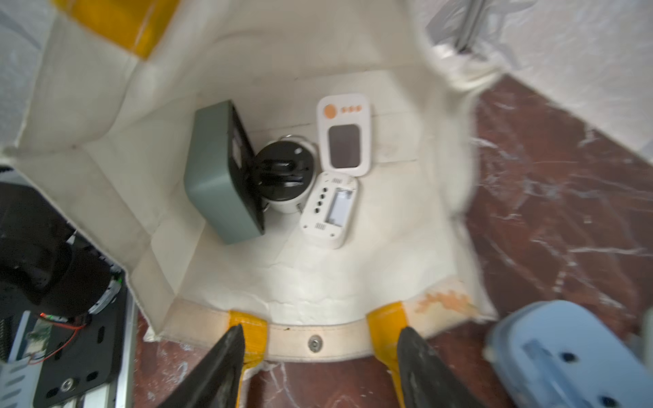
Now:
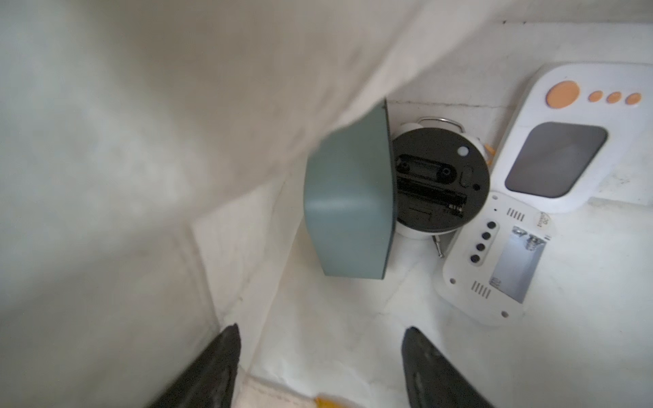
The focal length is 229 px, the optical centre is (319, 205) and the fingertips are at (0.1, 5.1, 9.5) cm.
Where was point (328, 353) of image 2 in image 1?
[235, 287]
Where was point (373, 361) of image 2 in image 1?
[269, 290]
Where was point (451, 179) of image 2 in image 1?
[293, 167]
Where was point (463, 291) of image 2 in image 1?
[310, 230]
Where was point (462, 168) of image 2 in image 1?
[297, 160]
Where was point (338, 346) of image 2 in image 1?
[243, 283]
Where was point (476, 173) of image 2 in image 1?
[305, 161]
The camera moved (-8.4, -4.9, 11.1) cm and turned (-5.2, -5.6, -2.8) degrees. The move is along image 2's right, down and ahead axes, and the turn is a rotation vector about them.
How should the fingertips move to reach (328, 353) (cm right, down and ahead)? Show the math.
Same point in image 1: (235, 287)
Lens distortion: small
Without the rotation = (235, 287) rotated by (5.2, 5.6, 2.8) degrees = (258, 259)
Parallax in y = 259 - 353 = -94 px
Pixels from centre = 259 - 205 = 54 px
Depth = (focal length * move down - pixels from centre * move ahead) / parallax = (229 * (-4.9) - 54 * 11.1) / (-94) = (-1122.1 - 599.4) / (-94) = -1721.5 / (-94) = 18.3 cm
Right of the camera: about 0.7 cm
Down from the camera: about 11.1 cm
From the fingertips = (right, down, depth) - fingertips = (0.7, 11.1, 18.3) - (0.1, 5.1, 9.5) = (0.6, 6.0, 8.8) cm
Between the fingers? no
